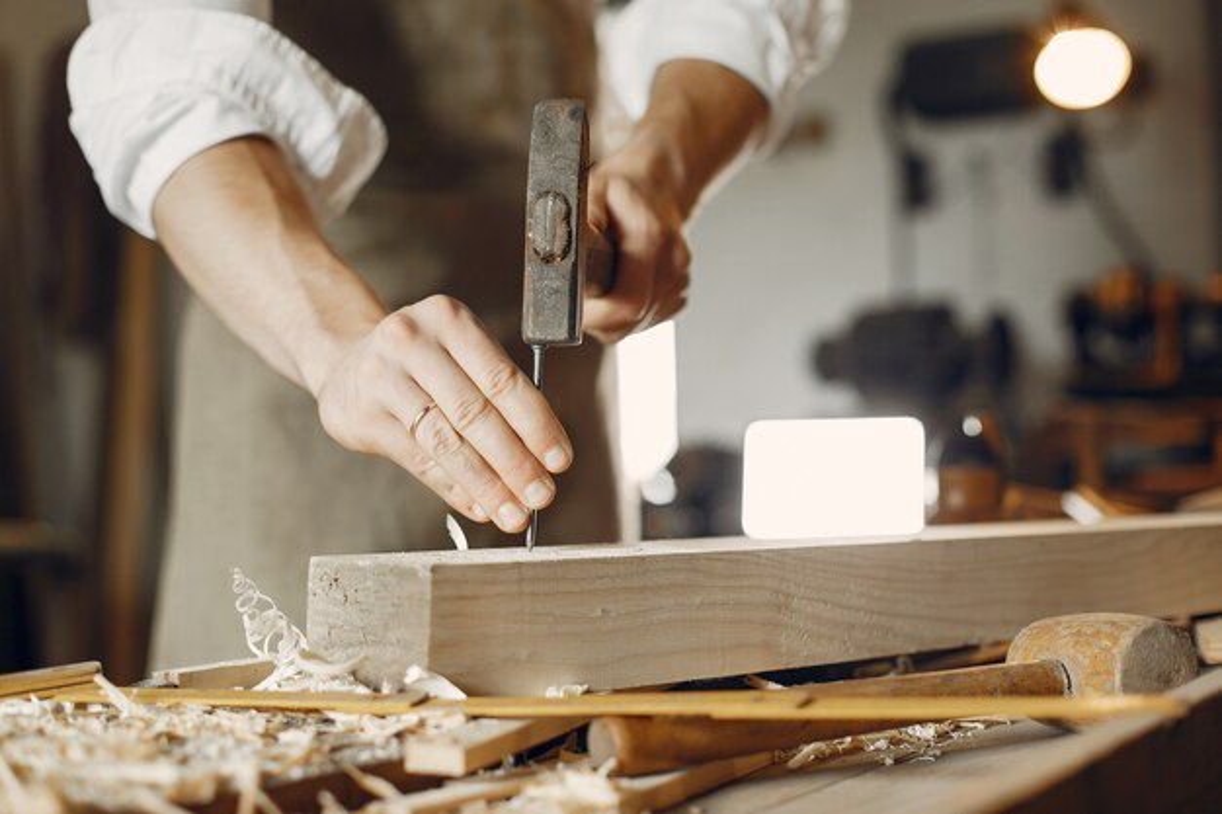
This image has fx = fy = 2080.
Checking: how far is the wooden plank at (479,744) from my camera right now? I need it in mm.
866 millimetres
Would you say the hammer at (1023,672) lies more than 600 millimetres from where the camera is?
yes
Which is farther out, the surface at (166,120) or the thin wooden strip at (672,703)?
the surface at (166,120)
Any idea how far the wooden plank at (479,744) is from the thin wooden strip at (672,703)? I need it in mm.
85 millimetres
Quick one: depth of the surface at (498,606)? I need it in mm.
988 millimetres
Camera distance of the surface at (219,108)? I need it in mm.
1315 millimetres
